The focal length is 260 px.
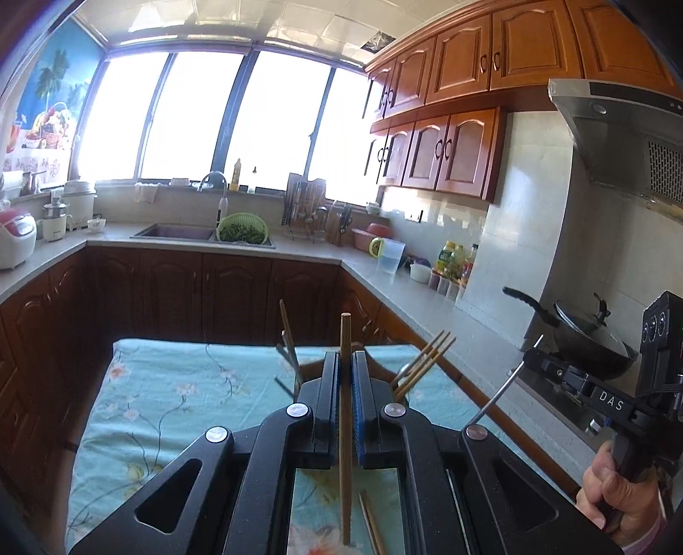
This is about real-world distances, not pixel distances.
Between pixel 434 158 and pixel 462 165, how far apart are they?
201 millimetres

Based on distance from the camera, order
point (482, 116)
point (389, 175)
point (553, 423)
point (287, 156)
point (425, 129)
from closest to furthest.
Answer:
point (553, 423), point (482, 116), point (425, 129), point (389, 175), point (287, 156)

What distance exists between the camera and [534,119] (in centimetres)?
64.4

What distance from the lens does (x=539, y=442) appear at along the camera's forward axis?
0.369m

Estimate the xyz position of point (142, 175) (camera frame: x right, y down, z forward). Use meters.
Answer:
(-1.444, -0.834, 1.335)

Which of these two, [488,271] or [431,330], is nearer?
[431,330]

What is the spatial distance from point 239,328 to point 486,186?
1.341m

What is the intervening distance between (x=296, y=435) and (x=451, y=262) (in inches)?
54.21

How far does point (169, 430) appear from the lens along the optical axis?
0.297 m

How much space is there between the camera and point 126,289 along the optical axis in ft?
3.220

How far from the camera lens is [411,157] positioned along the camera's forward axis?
4.314ft

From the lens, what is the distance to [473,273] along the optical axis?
999mm

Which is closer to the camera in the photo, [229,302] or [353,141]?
[229,302]

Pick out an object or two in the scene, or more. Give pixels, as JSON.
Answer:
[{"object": "wooden chopstick", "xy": [346, 333]}, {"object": "lid", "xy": [585, 320]}]

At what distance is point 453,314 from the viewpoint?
0.935 meters

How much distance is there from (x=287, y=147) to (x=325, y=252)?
0.925 m

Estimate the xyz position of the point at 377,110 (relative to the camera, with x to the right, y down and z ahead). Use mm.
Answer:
(213, -1206, 1449)

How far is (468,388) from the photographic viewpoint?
1.953 feet
